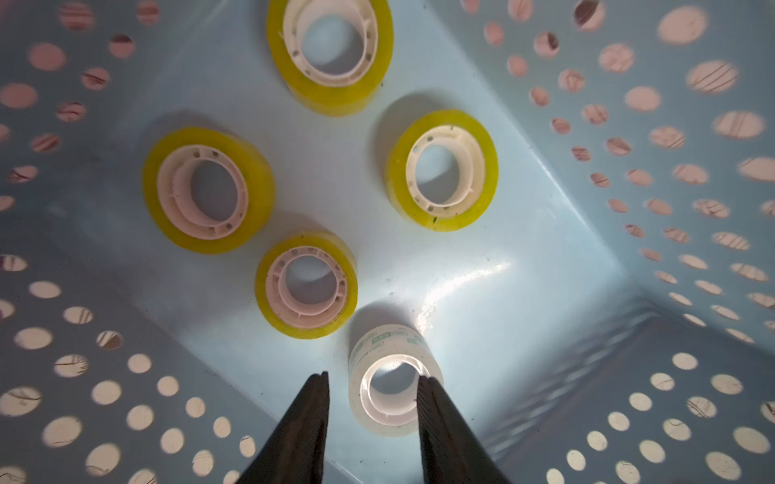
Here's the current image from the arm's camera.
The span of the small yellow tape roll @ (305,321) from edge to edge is 4.6 cm.
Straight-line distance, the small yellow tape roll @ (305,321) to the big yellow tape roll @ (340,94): 9.4 cm.
